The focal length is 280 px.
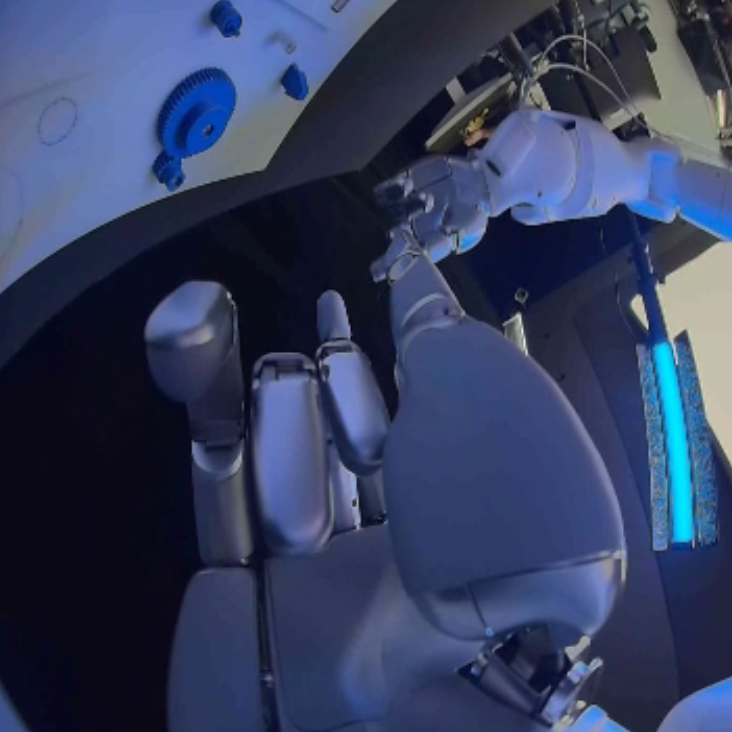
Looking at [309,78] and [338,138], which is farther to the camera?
[338,138]

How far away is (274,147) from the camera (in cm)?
28.6

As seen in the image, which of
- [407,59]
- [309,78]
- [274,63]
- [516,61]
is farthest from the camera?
[516,61]

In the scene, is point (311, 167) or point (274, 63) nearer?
point (274, 63)

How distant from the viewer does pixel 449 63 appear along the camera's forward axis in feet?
1.266

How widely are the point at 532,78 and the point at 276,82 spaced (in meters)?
1.431

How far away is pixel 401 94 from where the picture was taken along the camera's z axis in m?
0.410

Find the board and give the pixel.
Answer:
(82, 109)

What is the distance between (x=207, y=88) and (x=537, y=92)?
1660 millimetres

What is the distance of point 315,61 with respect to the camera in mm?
200

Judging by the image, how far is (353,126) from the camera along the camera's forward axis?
0.408m

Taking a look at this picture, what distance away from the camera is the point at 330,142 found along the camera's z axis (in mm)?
406

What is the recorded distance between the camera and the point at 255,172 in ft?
1.028

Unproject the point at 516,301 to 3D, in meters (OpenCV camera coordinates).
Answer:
(1.748, -0.613, 2.939)

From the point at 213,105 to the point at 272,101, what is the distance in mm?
88

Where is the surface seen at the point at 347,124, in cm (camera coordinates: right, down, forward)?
(-3.9, -30.6, 38.4)

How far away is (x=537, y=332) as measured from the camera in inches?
102.05

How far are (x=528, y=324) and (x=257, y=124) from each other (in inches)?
126.96
